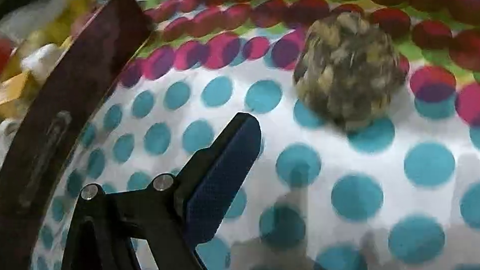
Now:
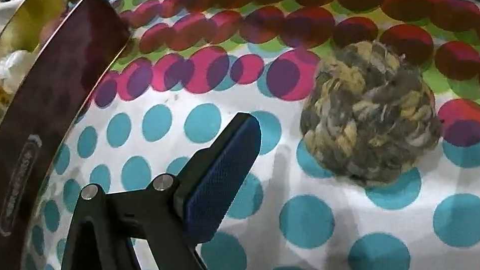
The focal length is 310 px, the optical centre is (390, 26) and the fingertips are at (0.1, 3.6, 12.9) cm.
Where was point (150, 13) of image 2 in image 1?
[172, 9]
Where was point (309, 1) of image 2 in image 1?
out of view
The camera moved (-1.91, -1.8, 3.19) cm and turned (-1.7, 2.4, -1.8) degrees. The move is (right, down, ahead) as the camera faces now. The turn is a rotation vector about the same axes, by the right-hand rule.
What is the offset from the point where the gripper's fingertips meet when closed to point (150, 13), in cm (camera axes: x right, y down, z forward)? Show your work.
Match in image 1: (172, 9)
Lens distortion: too large to triangulate
Depth ≈ 19.1 cm
Right of the camera ≈ -19.0 cm
Down from the camera ≈ -1.0 cm
From the fingertips = (right, down, depth) − fingertips = (-19.0, -1.0, 19.1) − (0.1, 3.6, 12.9) = (-19.1, -4.6, 6.2) cm
Would the fingertips close on that exact spot? no
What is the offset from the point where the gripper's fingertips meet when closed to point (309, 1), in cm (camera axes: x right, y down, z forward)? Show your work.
Match in image 1: out of view, so can't triangulate
Depth ≈ 19.5 cm
Right of the camera ≈ -5.3 cm
Down from the camera ≈ -1.6 cm
From the fingertips = (right, down, depth) − fingertips = (-5.3, -1.6, 19.5) − (0.1, 3.6, 12.9) = (-5.4, -5.2, 6.6) cm
Would the fingertips close on that exact spot? no
